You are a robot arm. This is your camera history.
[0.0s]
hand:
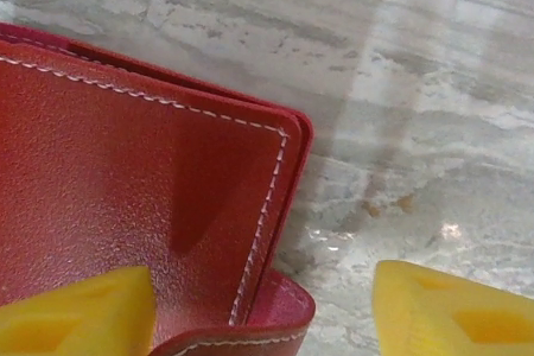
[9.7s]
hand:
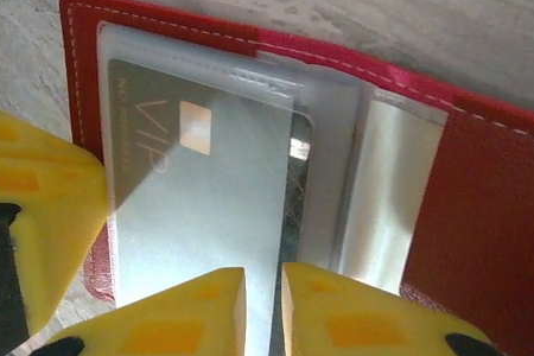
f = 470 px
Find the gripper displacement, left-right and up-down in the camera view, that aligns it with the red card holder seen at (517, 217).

Right 4.2 cm; up 2.3 cm.

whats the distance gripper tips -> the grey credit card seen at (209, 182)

2.5 cm.

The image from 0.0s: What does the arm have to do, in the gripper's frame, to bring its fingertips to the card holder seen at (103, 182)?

Left 3.2 cm; up 2.0 cm; forward 0.8 cm.

